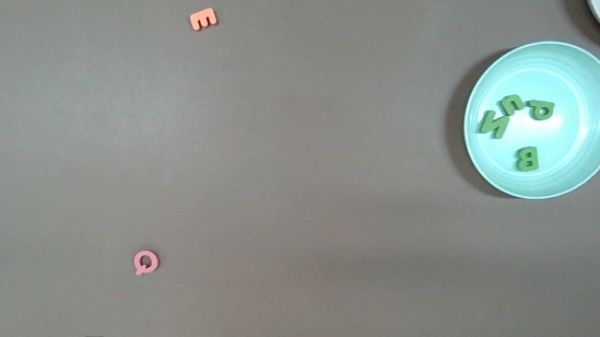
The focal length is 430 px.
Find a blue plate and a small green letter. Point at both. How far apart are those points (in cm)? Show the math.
Blue plate: at (533, 115), depth ≈ 55.2 cm
Small green letter: at (527, 163), depth ≈ 56.1 cm
Difference across the image ≈ 6.3 cm
Depth difference = 56.1 - 55.2 = 0.9 cm
Distance = √(difference across the image² + depth difference²) = √(6.3² + 0.9²) = 6.4 cm
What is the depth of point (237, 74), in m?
0.559
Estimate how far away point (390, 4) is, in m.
0.545
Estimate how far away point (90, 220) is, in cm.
58.9
